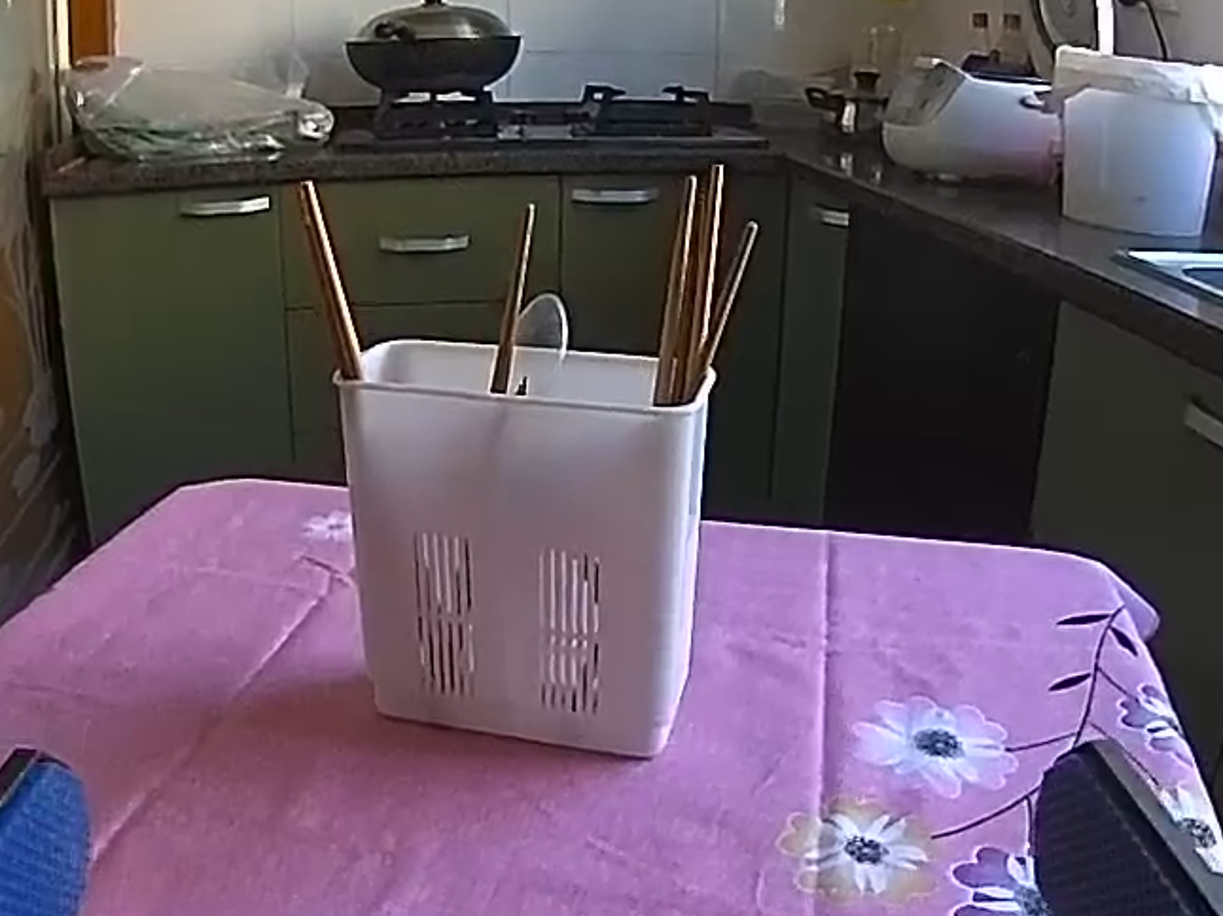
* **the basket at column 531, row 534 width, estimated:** 14 centimeters
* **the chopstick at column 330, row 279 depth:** 43 centimeters
